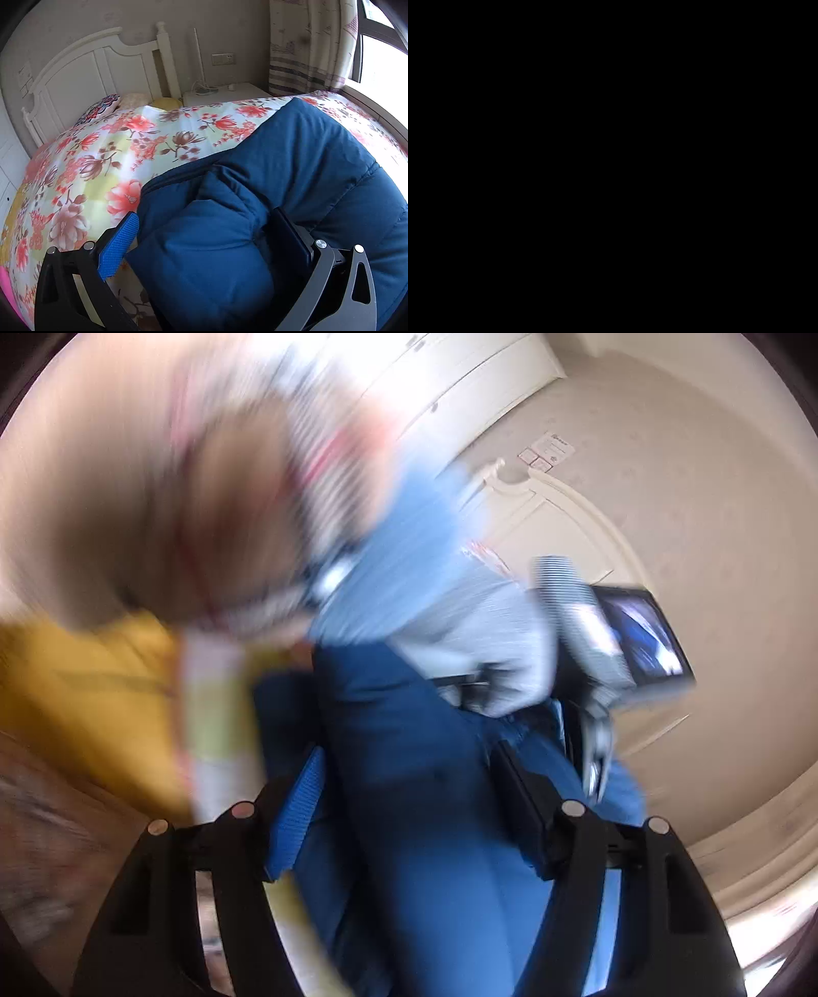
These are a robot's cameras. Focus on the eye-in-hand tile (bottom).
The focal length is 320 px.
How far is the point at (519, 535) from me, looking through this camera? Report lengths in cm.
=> I'd estimate 144.1 cm.
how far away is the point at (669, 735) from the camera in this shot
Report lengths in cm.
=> 90.3 cm.
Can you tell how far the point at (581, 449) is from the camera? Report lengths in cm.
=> It's 123.1 cm away.
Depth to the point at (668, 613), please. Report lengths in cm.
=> About 95.4 cm from the camera.
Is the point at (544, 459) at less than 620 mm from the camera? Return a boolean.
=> false
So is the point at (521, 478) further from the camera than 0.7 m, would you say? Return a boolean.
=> true
